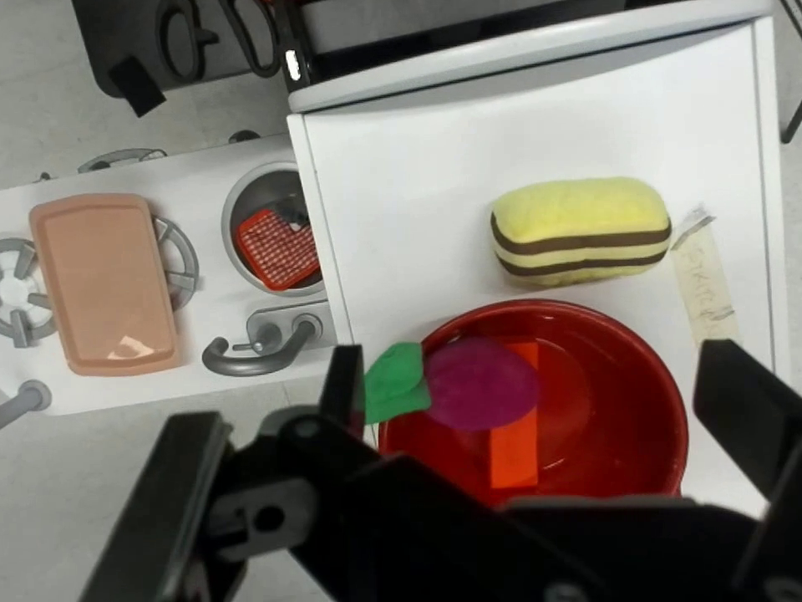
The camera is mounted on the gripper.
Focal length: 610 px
Would panning the wrist camera slightly left bring the salmon-pink tray at [104, 283] nearer the image centre? Format: JSON
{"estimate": "yes"}
Suppose the picture is reflected across a vertical line. Would the burner grates then sit to the right or left of the bright orange strip? Format: JSON
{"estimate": "right"}
If x were measured leftward from the right edge, which of the sink at [253, 196] and the image centre would have the higher x, the object or the centre? Format: JSON
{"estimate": "the object"}
If the photo were rotated 90 degrees clockwise, which would be further left: the purple plush toy or the yellow-and-brown striped plush? Format: JSON
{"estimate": "the purple plush toy"}
Relative to the bright orange strip, does the burner grates belong to the foreground or the background of the shot? Format: JSON
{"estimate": "the background"}
Which side of the bright orange strip would I tap, left or right as seen in the image, to move it closer to the burner grates? Format: JSON
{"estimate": "right"}
